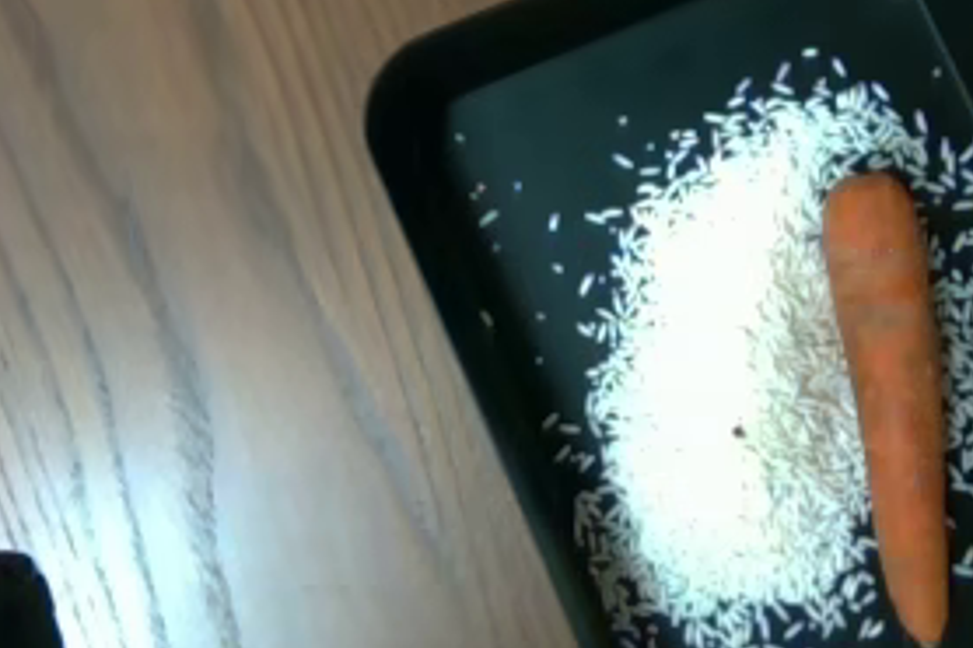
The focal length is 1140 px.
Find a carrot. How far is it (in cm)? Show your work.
Position in the image: (876, 246)
Opposite edges: (864, 178), (936, 645)
Size in pixels = sqrt((936 - 864)**2 + (645 - 178)**2) = 473 px
Actual size ~ 13.8 cm
Depth = focal length * actual size / size in pixels = 1140 * 13.8 / 473 = 33.3 cm
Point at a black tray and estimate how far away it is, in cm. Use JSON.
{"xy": [589, 68], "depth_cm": 35.4}
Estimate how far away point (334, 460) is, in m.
0.337
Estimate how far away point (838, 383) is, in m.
0.343
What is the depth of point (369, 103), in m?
0.343
